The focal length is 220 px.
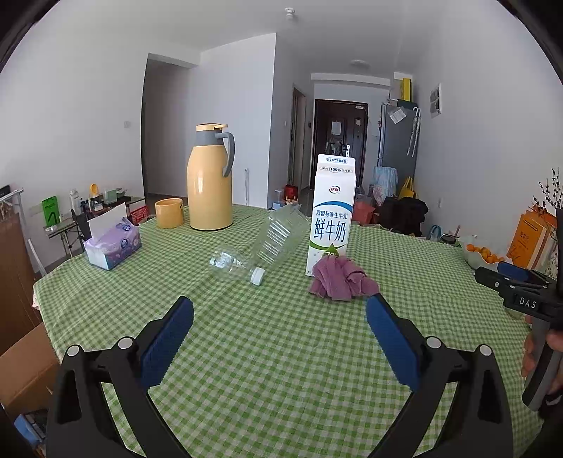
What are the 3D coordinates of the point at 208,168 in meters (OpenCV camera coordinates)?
(-0.195, -0.187, 0.554)

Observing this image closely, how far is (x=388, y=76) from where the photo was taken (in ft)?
10.138

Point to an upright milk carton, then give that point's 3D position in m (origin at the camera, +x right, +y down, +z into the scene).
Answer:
(331, 215), at (0.089, -0.036, 0.363)

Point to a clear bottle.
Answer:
(260,243)

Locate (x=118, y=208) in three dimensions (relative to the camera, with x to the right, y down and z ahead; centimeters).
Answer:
(-41.2, -7.1, 43.9)

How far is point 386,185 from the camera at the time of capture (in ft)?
8.070

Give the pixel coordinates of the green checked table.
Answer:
(282,352)

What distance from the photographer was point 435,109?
156.1cm

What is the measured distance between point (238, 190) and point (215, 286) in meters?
2.926

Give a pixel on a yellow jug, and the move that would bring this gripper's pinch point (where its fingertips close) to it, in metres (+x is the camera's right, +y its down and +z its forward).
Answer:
[210,180], offset (-0.190, -0.190, 0.437)

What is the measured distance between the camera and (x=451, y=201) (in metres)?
1.308

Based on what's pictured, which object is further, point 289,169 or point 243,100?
point 289,169

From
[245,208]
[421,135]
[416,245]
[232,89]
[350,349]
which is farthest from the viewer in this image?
[232,89]

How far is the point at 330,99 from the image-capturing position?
4.185 meters

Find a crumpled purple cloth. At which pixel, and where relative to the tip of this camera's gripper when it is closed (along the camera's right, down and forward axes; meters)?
(340, 278), offset (0.101, 0.036, 0.217)

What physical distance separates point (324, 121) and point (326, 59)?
166.7 cm

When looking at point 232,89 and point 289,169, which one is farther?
point 289,169

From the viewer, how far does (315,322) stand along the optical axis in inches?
12.57

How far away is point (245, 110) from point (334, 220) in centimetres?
294.7

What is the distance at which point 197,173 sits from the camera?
55.2 centimetres

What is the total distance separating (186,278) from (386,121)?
3214mm

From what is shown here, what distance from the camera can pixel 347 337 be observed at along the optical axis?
0.289 m
